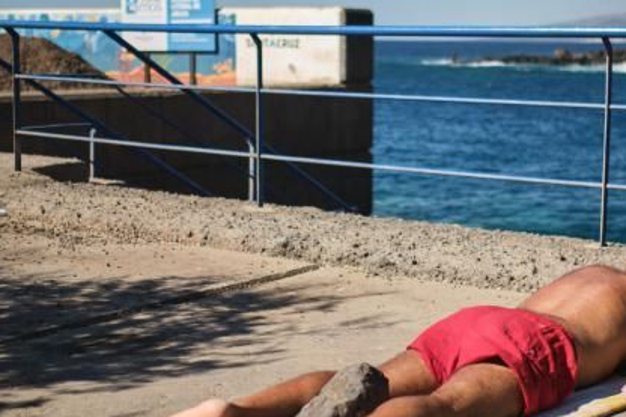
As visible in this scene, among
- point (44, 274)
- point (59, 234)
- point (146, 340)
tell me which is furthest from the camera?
point (59, 234)

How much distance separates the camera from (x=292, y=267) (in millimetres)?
5708

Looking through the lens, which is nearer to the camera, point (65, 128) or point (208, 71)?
point (65, 128)

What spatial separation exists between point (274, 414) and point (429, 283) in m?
2.23

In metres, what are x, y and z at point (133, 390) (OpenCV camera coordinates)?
(-0.63, 0.64, 3.81)

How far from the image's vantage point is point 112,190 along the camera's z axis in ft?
24.9

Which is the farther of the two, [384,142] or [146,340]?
[384,142]

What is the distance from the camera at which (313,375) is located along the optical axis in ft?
11.3

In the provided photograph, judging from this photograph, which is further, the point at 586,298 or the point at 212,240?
the point at 212,240

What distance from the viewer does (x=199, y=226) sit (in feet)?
21.0

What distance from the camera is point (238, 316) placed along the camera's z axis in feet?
15.7

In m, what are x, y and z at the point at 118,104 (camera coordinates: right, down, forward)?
(-2.85, -1.53, 15.72)

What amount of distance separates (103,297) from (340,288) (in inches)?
45.1

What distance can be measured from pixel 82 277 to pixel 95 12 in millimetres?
19888

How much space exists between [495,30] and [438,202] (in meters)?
26.1

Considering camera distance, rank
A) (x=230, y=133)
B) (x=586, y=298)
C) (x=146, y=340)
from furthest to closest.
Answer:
1. (x=230, y=133)
2. (x=146, y=340)
3. (x=586, y=298)

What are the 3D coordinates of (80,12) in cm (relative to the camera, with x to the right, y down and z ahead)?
(-557, -471, 2568)

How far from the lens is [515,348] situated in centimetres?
335

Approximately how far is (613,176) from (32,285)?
37558mm

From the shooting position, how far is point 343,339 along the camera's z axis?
173 inches

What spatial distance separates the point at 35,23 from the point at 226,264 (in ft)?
10.1

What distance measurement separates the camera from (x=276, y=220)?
6.42 meters

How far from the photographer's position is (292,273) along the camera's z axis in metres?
5.60
